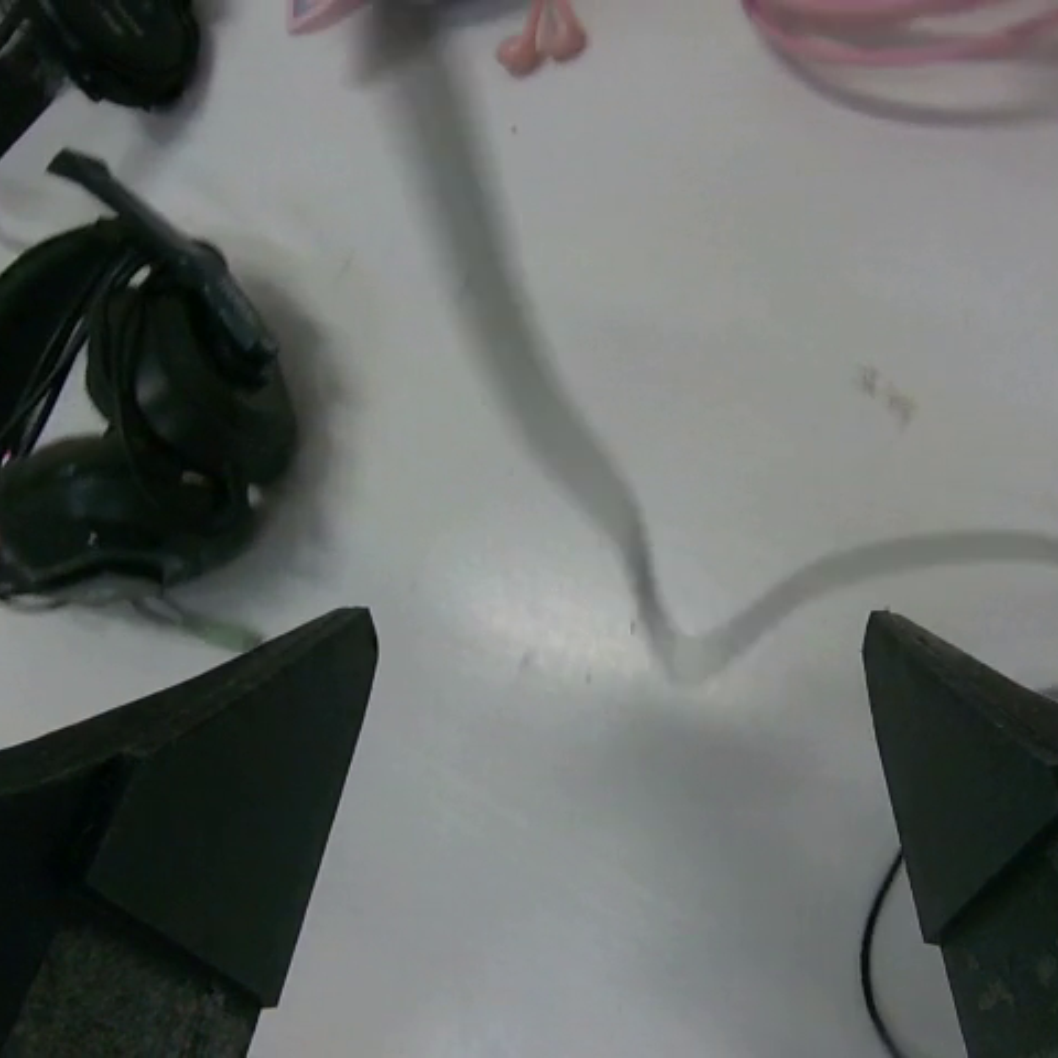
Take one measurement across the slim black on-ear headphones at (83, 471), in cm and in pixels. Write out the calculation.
Physical size ≈ 15.3 cm
Edge pixels: (13, 599), (207, 248)
Size in the image = sqrt((207 - 13)^2 + (599 - 248)^2) = 401 px
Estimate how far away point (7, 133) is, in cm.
38.7
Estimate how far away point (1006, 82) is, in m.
0.31
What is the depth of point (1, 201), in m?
0.47
